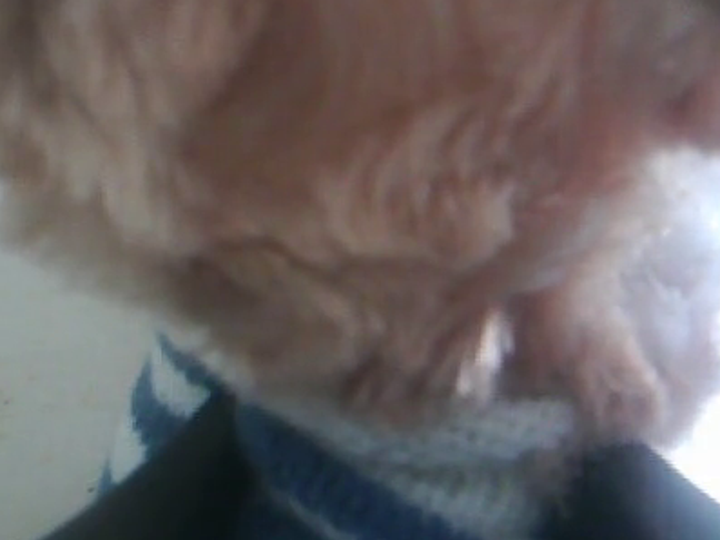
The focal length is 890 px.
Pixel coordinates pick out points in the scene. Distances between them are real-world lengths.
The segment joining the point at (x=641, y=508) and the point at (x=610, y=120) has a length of 38 millimetres.
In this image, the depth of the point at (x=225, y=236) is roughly 87 millimetres.
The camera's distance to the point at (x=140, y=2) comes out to 80 millimetres.
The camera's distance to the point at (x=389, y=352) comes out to 89 millimetres.
